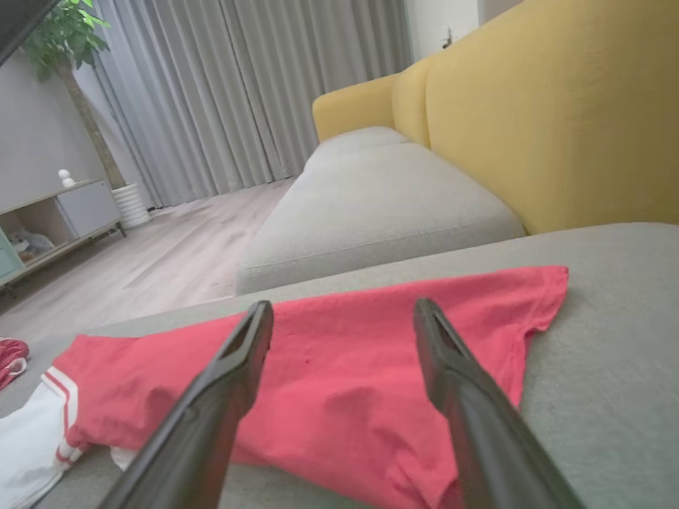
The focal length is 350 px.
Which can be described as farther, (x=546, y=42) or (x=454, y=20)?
(x=454, y=20)

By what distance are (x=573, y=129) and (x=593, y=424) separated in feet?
1.513

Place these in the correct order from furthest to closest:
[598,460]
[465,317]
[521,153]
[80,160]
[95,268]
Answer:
[80,160] → [95,268] → [521,153] → [465,317] → [598,460]

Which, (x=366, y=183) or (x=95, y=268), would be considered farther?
(x=95, y=268)

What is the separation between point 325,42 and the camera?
3.269 metres

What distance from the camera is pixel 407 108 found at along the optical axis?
5.990 feet

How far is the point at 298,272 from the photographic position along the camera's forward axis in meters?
0.633

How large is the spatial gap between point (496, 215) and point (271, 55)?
3.336 meters

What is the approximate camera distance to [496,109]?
72.7cm

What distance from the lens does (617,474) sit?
0.155 m

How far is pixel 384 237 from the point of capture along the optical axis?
0.624 metres

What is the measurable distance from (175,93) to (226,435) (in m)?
4.057

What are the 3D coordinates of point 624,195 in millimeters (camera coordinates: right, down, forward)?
(413, -86, 502)

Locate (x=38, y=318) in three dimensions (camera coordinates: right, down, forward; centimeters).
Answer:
(-146.8, 31.0, 163.6)

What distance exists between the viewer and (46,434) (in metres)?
0.259

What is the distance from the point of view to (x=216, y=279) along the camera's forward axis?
155.5 cm

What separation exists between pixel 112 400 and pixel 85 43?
3376 millimetres

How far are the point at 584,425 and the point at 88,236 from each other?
3.008 metres

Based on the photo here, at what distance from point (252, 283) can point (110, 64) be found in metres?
3.868

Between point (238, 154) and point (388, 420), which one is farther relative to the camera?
point (238, 154)

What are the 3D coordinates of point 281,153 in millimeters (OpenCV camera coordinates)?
(-586, -1027, 3630)

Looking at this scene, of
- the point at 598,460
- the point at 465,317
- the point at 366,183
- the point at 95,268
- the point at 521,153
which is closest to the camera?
the point at 598,460

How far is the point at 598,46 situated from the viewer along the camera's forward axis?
1.485 feet
